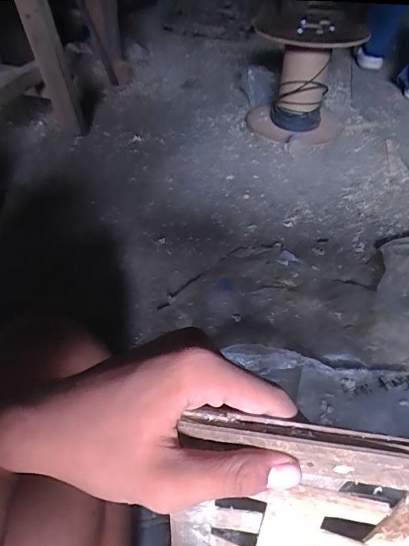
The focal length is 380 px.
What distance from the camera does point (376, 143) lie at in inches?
42.85

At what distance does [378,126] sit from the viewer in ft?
3.791

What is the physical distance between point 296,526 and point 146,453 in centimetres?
14.5

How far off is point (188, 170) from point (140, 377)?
2.768 feet

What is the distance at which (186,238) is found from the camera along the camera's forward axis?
789mm

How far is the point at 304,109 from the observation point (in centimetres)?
104.9

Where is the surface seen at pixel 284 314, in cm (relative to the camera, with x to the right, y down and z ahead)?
(14.0, 7.2, 66.2)

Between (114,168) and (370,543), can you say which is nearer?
(370,543)

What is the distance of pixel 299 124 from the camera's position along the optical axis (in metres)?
1.079

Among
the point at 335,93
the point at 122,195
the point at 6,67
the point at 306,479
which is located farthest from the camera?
the point at 335,93

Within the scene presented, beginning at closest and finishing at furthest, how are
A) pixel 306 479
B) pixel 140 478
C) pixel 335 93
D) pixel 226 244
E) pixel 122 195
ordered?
pixel 140 478
pixel 306 479
pixel 226 244
pixel 122 195
pixel 335 93

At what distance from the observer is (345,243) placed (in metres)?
0.778

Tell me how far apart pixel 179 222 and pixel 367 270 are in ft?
1.278

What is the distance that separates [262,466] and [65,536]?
210 mm

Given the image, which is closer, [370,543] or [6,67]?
[370,543]

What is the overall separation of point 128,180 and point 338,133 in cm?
62.3

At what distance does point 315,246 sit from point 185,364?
2.150 ft

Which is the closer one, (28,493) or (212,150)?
(28,493)

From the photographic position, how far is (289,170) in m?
0.972

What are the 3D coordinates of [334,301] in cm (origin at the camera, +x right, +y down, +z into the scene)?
(23.0, 5.1, 67.3)

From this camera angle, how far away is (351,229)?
0.806 meters

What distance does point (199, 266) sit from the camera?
742 millimetres

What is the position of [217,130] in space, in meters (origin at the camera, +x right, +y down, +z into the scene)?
(0.037, -0.403, 1.101)
